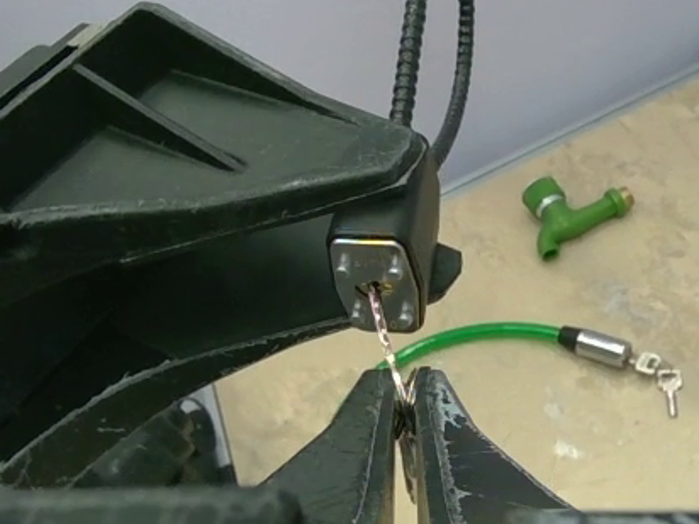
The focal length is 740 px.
### Estimate how far from the lens point (x=109, y=197) is. Answer in cm.
Maybe 16.0 cm.

### Estimate how far from the lens point (x=263, y=72) is. Answer in cm.
Maybe 16.5 cm.

### Estimate how far from the lens point (x=360, y=295) is. Answer in cm.
Maybe 15.6 cm.

